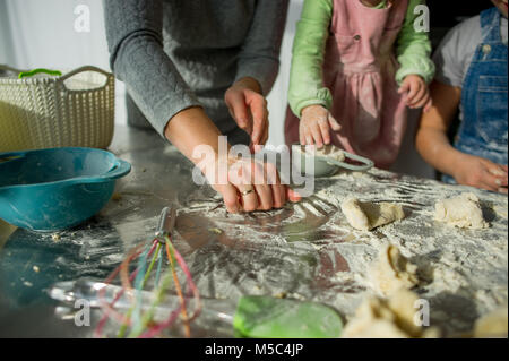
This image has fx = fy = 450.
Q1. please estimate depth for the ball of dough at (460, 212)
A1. 56.3 centimetres

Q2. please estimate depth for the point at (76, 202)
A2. 53.2 centimetres

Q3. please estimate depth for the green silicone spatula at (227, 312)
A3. 41.9 centimetres

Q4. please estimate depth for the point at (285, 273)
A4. 48.0 centimetres

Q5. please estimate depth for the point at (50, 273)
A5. 47.7 centimetres

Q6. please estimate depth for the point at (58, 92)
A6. 71.2 centimetres

